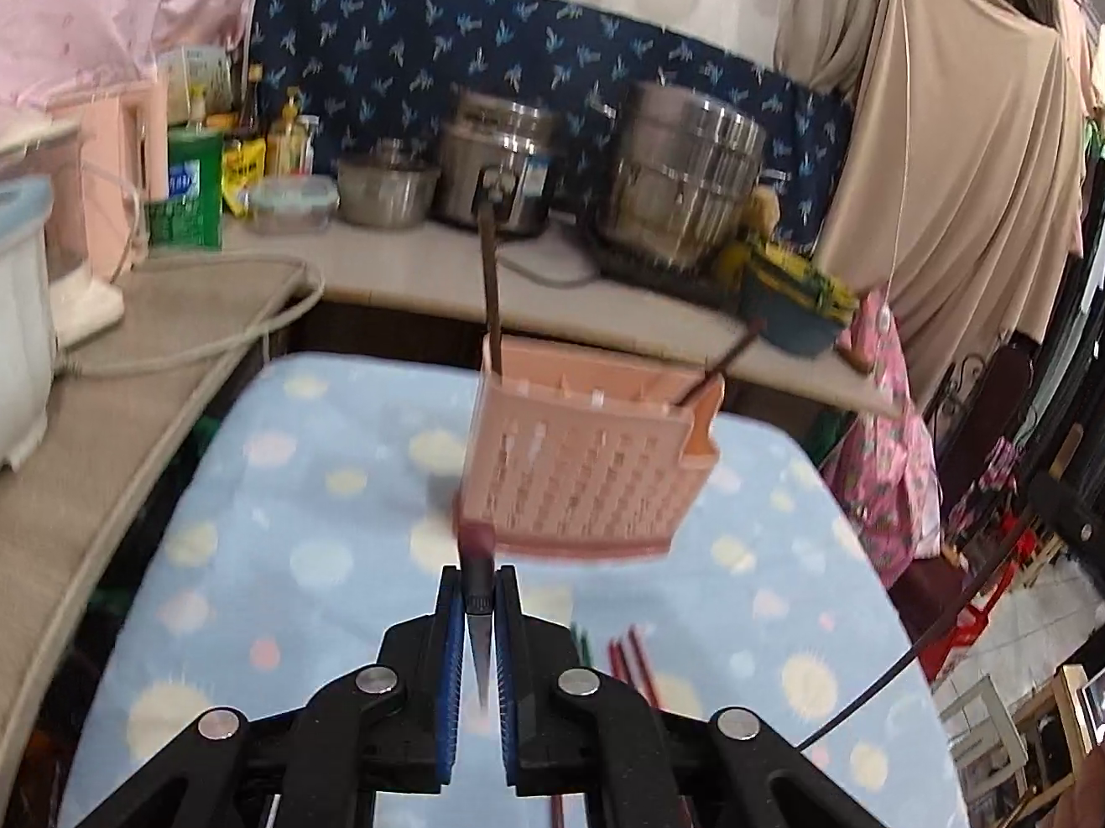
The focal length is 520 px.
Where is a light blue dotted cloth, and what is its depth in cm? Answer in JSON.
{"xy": [306, 538], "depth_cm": 36.6}
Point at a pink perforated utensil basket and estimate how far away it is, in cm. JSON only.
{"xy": [586, 463], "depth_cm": 34.0}
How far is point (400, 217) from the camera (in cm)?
84.0
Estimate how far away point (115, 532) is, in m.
0.27
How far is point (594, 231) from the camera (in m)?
0.93
